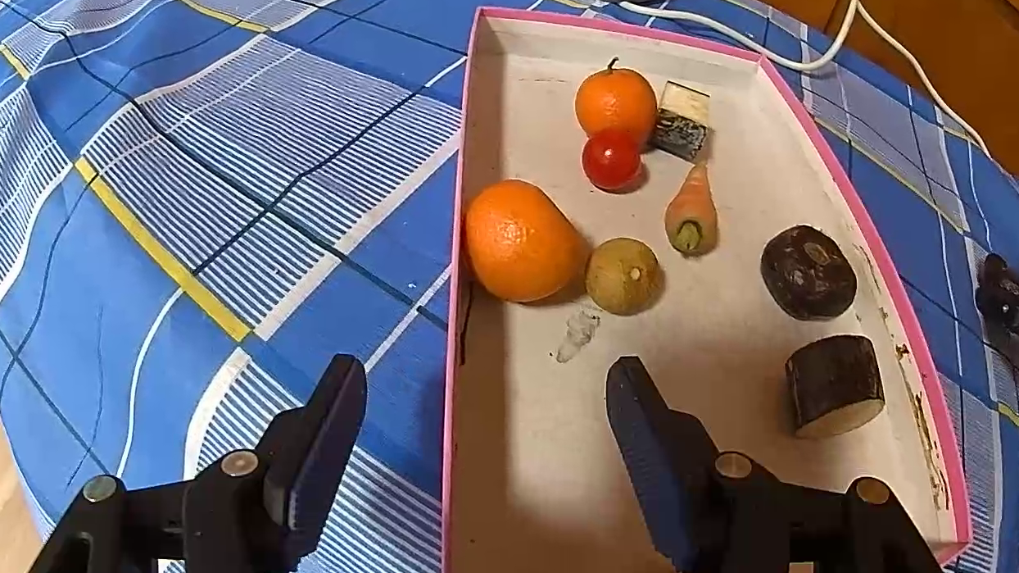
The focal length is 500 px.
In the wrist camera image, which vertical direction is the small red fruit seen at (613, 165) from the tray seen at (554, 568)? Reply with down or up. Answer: up
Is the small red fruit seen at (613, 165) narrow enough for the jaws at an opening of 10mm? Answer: no
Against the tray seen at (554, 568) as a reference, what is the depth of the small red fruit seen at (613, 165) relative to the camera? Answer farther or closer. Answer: farther
